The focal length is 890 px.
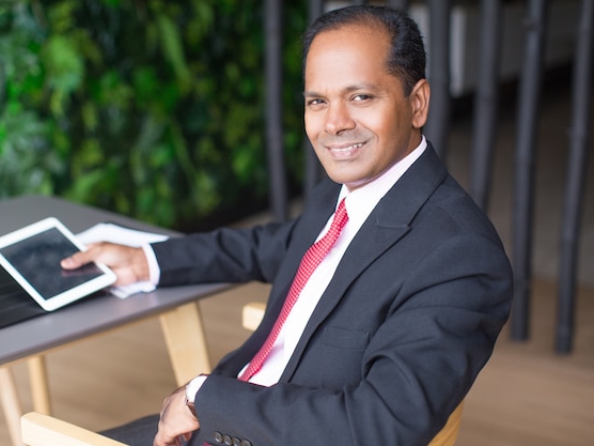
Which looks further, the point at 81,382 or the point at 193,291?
the point at 81,382

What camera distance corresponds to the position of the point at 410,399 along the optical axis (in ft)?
4.03

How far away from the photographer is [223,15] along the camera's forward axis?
4601 millimetres

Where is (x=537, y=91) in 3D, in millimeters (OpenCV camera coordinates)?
(877, -478, 3235)

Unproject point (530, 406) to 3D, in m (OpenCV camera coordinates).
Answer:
(0.78, 0.61, 2.97)

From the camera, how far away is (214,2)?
4519mm

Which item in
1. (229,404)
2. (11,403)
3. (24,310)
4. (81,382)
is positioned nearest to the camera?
(229,404)

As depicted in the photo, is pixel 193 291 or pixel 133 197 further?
pixel 133 197

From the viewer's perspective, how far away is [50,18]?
376 centimetres

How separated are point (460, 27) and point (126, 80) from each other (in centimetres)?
292

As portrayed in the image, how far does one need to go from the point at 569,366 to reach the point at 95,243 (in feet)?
6.74

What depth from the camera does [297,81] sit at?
5.11 metres

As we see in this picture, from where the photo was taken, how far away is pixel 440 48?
3288 millimetres

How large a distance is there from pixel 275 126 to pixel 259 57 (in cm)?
128

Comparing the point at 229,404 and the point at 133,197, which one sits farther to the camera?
the point at 133,197

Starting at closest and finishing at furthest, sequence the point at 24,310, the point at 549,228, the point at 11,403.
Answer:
the point at 24,310 < the point at 11,403 < the point at 549,228

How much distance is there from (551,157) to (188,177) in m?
3.11

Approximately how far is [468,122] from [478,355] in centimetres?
655

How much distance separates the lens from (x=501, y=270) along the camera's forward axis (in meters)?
1.32

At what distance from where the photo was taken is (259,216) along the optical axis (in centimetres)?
515

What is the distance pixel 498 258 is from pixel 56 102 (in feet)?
9.47

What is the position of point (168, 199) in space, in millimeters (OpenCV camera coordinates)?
(-654, -119, 4492)

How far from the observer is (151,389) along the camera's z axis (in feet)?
10.2
